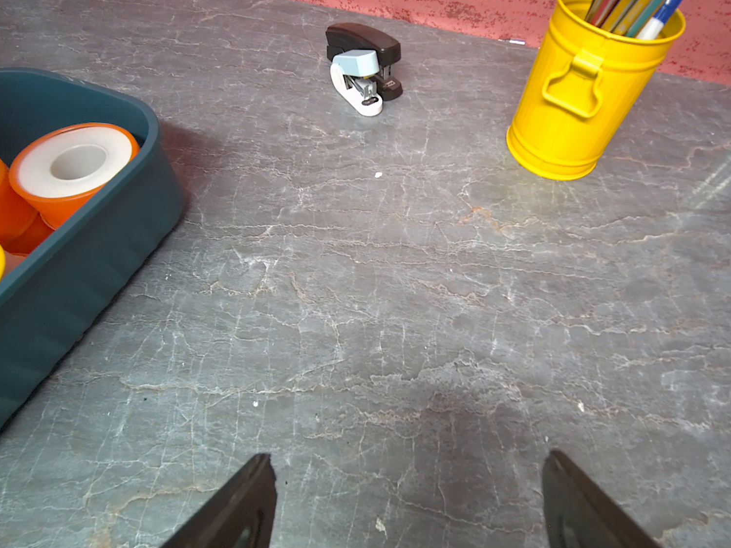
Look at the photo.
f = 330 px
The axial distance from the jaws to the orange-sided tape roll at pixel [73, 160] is 7 inches.
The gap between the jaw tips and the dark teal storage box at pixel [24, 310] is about 8 inches.
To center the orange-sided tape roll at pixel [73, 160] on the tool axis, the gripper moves 9 inches to the left and 2 inches up.
